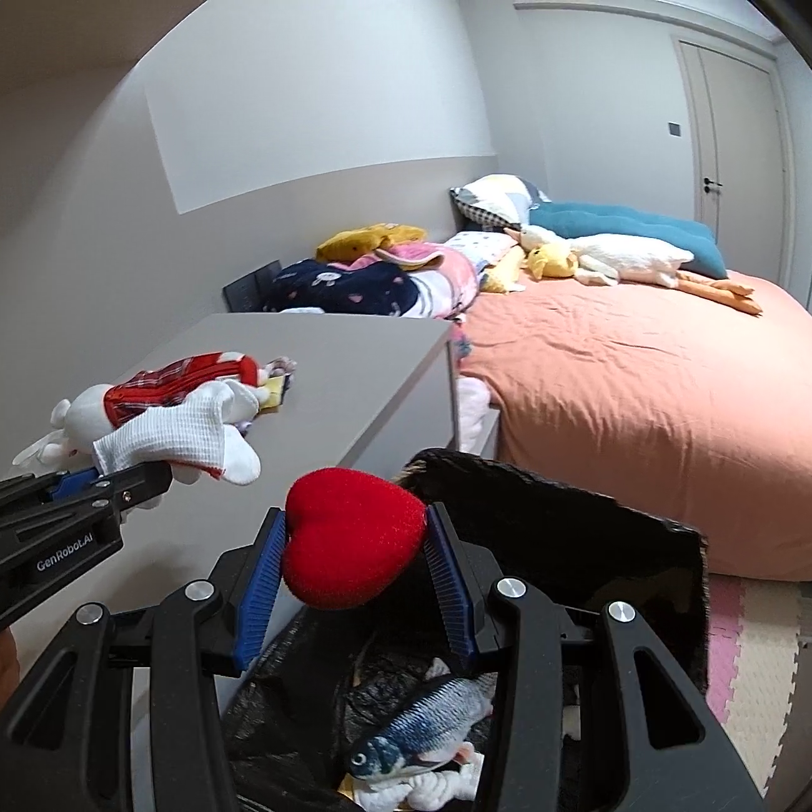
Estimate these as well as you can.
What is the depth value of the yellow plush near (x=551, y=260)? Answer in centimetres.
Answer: approximately 122.4 centimetres
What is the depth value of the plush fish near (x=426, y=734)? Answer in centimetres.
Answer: approximately 27.6 centimetres
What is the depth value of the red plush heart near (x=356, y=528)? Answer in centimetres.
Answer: approximately 10.8 centimetres
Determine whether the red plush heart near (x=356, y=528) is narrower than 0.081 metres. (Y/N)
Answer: Y
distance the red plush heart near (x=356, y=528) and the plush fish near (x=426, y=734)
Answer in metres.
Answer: approximately 0.326 metres
